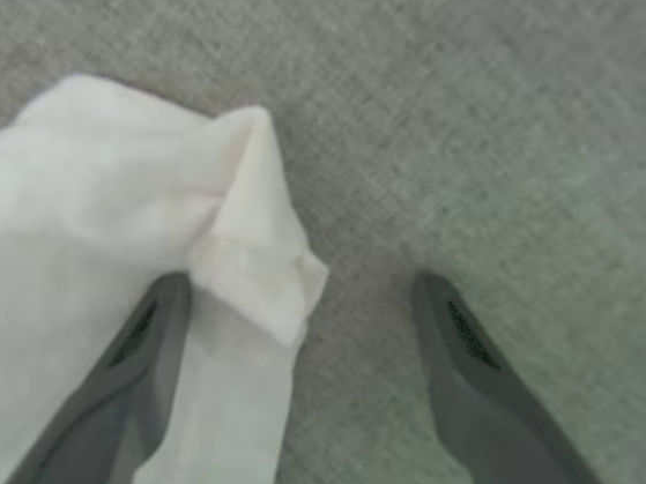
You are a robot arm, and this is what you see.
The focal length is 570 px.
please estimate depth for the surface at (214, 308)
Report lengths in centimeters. It's roughly 9.4 cm from the lens.
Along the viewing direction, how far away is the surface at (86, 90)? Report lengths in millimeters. Maybe 81 mm.
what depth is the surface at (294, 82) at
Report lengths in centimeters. Close to 8.3 cm.
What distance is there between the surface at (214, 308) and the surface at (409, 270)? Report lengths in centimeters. Around 3.3 cm.
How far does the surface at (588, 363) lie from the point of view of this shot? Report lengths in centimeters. Roughly 10.1 cm from the viewpoint.
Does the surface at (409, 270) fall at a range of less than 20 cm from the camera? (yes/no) Yes.
